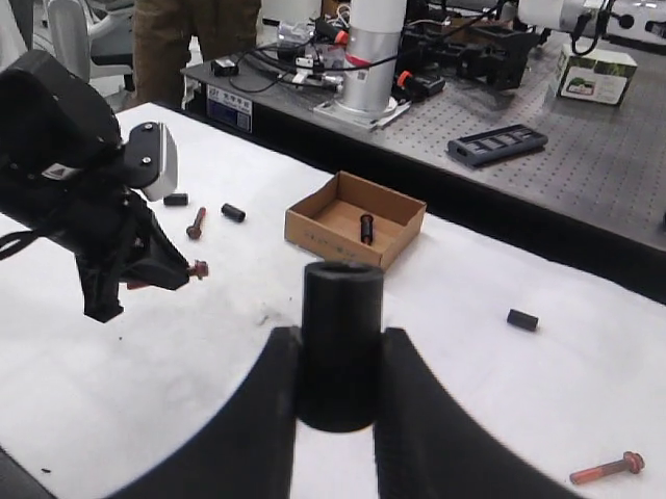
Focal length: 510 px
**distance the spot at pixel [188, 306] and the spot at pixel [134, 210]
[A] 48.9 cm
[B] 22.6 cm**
B

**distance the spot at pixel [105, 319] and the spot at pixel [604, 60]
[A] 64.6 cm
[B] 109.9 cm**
B

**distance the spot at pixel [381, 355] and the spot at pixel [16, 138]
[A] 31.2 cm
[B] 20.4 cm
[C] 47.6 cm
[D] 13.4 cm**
A

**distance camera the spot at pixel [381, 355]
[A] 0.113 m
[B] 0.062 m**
A

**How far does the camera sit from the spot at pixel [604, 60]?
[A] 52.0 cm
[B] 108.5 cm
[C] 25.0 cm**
B

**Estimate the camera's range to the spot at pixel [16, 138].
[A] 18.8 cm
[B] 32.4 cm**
B

